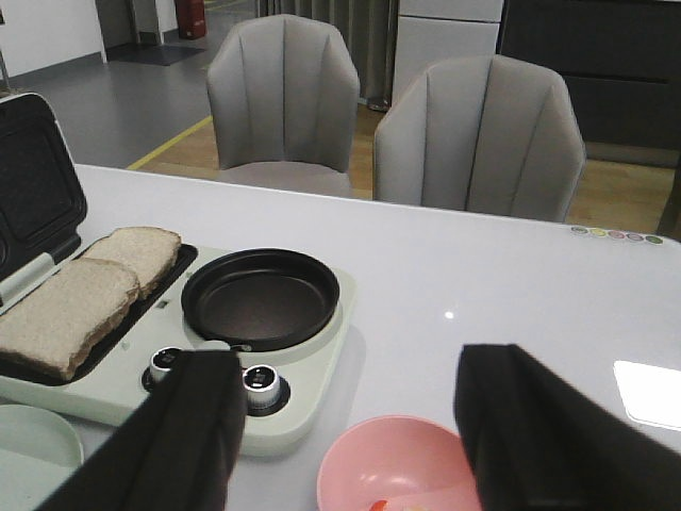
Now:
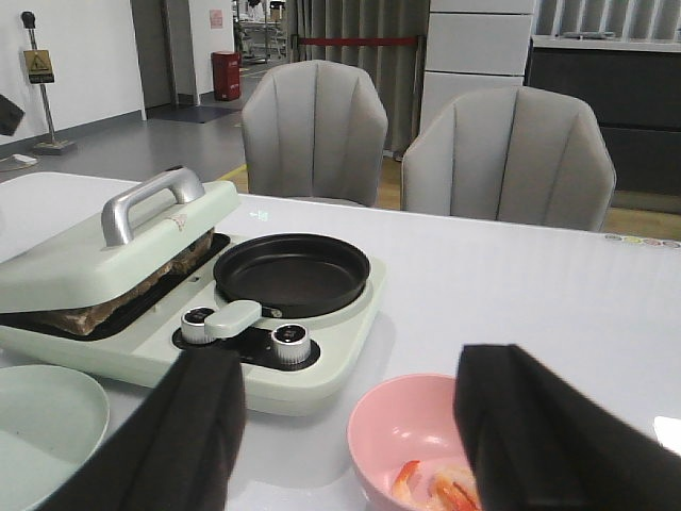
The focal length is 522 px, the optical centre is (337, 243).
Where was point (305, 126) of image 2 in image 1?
[275, 87]
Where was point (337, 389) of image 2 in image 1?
[308, 429]
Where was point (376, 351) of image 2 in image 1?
[345, 371]
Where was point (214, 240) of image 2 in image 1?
[180, 253]
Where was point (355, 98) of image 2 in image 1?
[326, 58]
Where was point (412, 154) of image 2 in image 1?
[385, 129]
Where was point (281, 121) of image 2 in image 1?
[249, 84]
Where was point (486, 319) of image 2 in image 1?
[453, 330]
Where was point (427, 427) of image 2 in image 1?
[393, 468]
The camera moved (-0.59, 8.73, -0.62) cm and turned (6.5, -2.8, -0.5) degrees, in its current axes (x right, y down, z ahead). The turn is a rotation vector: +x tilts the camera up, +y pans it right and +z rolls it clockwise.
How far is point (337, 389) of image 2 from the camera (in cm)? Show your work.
Match in image 1: (308, 429)
Lens distortion: small
Without the rotation = (308, 429) rotated by (-6.5, 2.8, 0.5) degrees = (331, 498)
Parallax in y = 498 - 389 = 109 px
Pixels from centre = 498 - 243 = 255 px
Depth = (focal length * move down - pixels from centre * move ahead) / parallax = (522 * 8.73 - 255 * (-0.62)) / 109 = (4557.06 - (-158.1)) / 109 = 4715.16 / 109 = 43.3 cm
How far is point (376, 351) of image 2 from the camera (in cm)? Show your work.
Match in image 1: (345, 371)
Lens distortion: small
Without the rotation = (345, 371) rotated by (-6.5, 2.8, 0.5) degrees = (370, 436)
Parallax in y = 436 - 351 = 85 px
Pixels from centre = 436 - 243 = 193 px
Depth = (focal length * move down - pixels from centre * move ahead) / parallax = (522 * 8.73 - 193 * (-0.62)) / 85 = (4557.06 - (-119.66)) / 85 = 4676.72 / 85 = 55.0 cm
